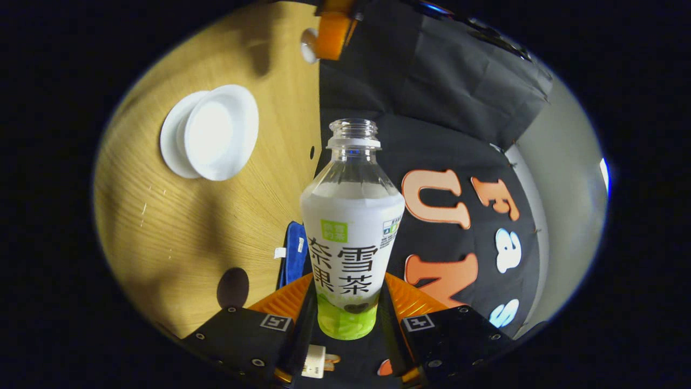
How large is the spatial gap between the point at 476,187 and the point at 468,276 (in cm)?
48.3

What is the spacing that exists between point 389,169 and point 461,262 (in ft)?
1.657

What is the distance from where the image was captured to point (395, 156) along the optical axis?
724 mm

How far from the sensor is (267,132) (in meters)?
0.295

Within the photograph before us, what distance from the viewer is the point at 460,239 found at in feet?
1.761

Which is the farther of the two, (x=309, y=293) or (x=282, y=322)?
(x=309, y=293)

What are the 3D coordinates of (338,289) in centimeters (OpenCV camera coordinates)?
(-0.5, 6.6, 9.6)

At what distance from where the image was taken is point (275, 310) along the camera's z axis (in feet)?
0.255

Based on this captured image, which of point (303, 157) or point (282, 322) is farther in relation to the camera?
point (303, 157)

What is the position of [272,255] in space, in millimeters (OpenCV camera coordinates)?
(-165, 144, 341)

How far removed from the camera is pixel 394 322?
0.224ft

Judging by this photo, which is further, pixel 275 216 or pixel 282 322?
pixel 275 216

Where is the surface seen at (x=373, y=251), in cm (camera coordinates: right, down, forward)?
(1.4, 3.1, 8.6)

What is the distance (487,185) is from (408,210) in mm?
535

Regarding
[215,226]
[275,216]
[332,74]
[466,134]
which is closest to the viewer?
[215,226]

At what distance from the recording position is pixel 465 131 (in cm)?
83.9

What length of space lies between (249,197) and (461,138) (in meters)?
1.127

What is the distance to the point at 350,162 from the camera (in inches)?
3.58

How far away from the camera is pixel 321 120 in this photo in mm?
762

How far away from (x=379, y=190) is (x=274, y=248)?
34.8 centimetres

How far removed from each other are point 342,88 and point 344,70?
127mm

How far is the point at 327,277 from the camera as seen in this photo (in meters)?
0.095

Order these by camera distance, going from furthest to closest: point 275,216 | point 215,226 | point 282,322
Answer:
point 275,216 → point 215,226 → point 282,322
